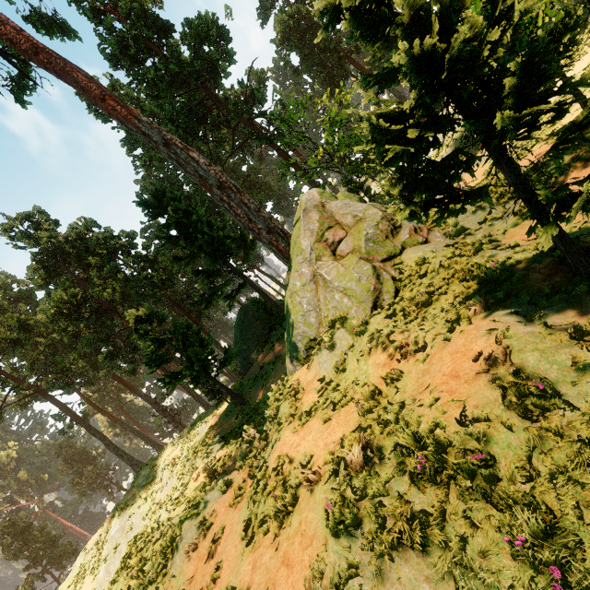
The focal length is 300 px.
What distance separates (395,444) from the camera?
166 inches

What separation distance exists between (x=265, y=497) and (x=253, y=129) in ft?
86.2

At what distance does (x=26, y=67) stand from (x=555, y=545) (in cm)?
3870

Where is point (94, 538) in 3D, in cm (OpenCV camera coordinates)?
(-1849, 2249, 2720)

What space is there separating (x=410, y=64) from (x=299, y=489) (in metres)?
7.18

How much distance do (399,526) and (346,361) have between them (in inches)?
185

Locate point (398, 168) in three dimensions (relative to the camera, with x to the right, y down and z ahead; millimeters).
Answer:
(1627, -1989, 4629)

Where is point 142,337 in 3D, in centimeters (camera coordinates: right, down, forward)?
(-866, 243, 1675)

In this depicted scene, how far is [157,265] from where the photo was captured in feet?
101

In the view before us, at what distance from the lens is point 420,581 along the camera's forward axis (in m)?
3.22

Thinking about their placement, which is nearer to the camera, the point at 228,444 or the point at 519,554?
the point at 519,554

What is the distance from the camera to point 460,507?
334cm

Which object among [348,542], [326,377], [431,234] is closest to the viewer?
[348,542]

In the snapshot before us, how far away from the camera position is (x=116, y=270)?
30266 millimetres

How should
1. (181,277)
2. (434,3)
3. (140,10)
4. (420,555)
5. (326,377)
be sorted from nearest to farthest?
(434,3)
(420,555)
(326,377)
(140,10)
(181,277)

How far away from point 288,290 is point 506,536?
1061 centimetres

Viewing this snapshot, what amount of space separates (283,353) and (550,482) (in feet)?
50.9

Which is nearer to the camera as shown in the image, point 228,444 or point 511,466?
point 511,466

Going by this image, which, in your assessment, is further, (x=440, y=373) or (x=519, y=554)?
(x=440, y=373)

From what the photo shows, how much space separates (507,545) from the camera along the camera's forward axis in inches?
114

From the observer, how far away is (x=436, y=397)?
446 cm

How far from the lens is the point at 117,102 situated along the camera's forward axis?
15258 millimetres

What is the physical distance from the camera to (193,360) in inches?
672
